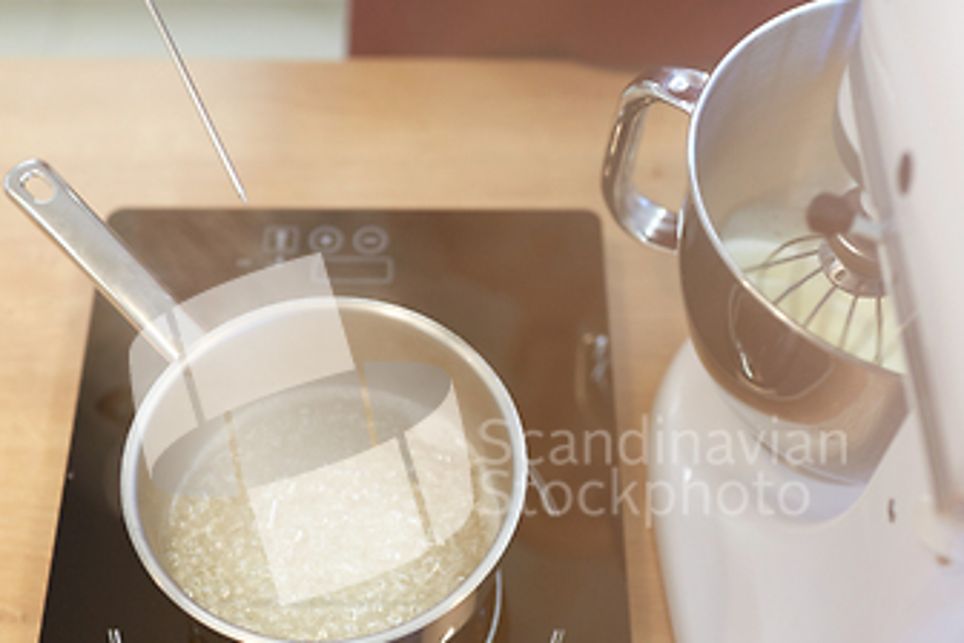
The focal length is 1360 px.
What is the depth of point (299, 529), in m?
0.684
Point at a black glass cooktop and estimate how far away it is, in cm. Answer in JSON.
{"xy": [549, 566], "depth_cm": 71.9}
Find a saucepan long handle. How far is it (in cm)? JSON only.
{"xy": [101, 256], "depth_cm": 66.4}
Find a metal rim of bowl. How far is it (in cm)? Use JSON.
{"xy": [704, 208], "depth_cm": 56.7}
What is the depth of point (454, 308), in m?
0.811
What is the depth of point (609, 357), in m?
0.794
